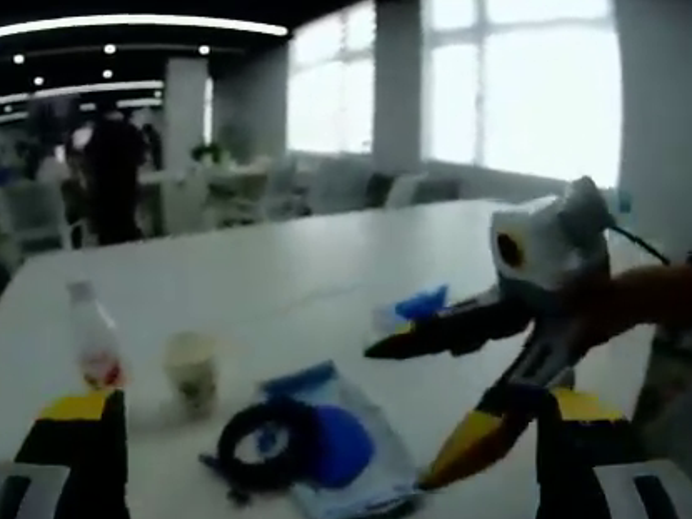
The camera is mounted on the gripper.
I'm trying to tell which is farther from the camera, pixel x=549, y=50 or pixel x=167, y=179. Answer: pixel x=167, y=179
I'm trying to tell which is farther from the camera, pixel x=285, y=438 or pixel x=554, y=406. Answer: pixel x=285, y=438
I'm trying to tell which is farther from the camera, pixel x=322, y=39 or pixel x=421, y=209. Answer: pixel x=322, y=39
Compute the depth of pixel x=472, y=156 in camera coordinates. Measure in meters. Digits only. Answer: 2.61
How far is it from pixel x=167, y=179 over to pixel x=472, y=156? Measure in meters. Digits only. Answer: 2.61
